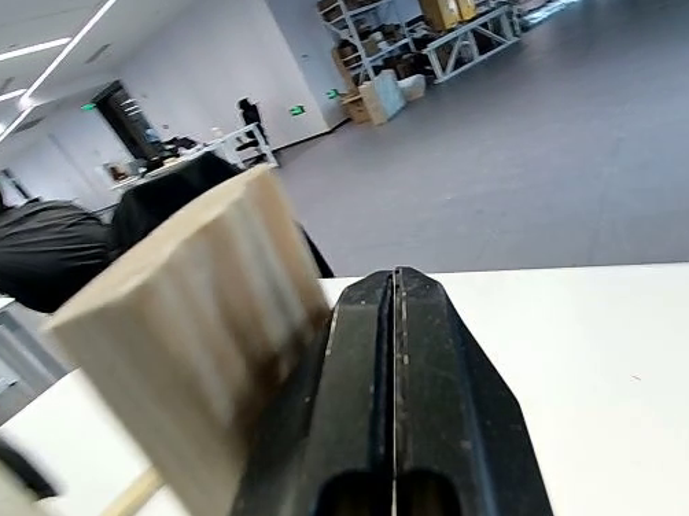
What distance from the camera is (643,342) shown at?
28.4 centimetres

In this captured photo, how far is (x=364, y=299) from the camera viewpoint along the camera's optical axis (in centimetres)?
7.5

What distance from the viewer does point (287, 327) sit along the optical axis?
88 millimetres

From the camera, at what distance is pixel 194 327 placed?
0.07m

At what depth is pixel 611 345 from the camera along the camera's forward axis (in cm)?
29.4

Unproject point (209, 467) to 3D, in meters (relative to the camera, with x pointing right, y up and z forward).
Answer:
(-0.022, -0.035, 0.072)

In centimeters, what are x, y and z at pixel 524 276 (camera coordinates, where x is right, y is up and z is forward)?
(18.3, -1.9, 40.8)

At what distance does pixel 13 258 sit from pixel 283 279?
1512mm

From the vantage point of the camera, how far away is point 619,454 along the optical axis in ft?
0.76

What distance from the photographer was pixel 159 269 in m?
0.07

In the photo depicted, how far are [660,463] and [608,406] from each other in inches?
1.77

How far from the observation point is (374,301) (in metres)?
0.07

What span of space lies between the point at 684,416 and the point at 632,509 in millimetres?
68

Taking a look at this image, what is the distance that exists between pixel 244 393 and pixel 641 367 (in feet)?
0.98

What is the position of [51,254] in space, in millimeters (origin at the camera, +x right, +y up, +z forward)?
(-838, 10, 1292)

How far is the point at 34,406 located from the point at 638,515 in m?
0.84

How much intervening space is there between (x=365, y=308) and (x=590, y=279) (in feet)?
1.19

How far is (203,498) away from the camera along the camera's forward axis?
0.243 feet
